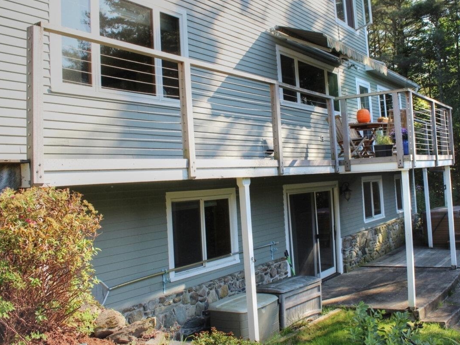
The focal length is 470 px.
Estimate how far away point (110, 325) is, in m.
4.602
